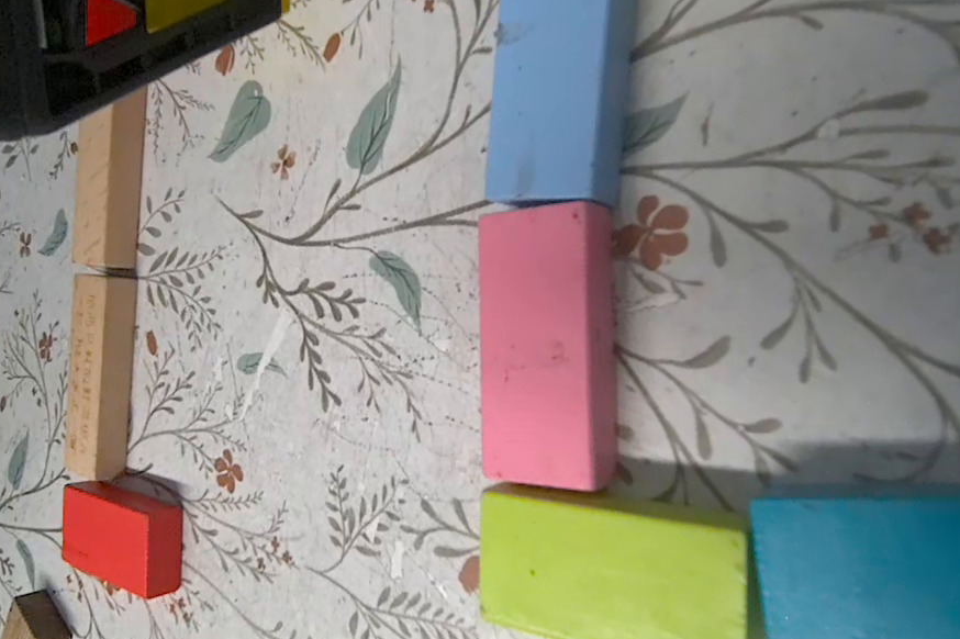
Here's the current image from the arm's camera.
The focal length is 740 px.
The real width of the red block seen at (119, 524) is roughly 3 centimetres.
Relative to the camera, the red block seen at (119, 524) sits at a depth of 28 centimetres.
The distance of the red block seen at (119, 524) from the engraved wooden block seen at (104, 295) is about 8 centimetres.
